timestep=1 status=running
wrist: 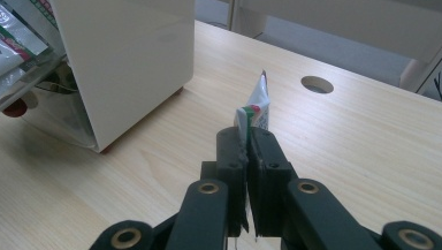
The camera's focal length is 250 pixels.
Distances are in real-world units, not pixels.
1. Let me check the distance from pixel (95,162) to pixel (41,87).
I get 3.3 inches.
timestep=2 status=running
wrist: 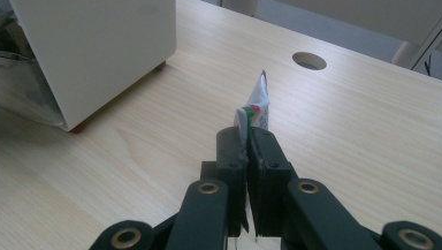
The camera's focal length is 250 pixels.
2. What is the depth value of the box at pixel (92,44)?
That's 7.3 inches.
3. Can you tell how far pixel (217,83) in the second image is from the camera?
Approximately 11.6 inches.
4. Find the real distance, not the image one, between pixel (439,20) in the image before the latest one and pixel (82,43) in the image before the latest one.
Just about 62.7 inches.
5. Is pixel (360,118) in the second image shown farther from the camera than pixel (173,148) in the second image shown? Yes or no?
Yes
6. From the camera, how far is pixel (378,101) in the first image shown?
Maybe 14.3 inches.
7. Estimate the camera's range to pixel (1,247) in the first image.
Close to 6.8 inches.
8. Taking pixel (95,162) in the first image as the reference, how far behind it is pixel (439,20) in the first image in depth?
by 38.0 inches
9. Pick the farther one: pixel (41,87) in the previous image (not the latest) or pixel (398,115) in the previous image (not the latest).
Pixel (398,115) in the previous image (not the latest) is further.
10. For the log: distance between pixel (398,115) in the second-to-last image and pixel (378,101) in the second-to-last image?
Around 1.4 inches.
